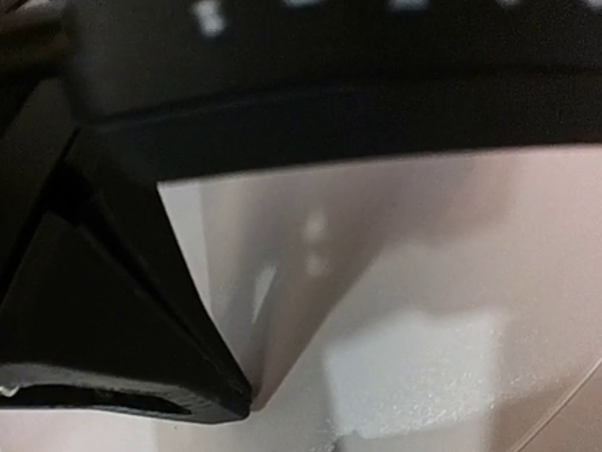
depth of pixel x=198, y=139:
3.3 centimetres
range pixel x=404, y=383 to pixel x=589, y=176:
5.5 centimetres
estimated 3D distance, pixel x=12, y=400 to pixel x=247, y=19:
9.3 centimetres
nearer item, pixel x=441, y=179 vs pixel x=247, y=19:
pixel x=247, y=19
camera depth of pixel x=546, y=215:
8.0 centimetres
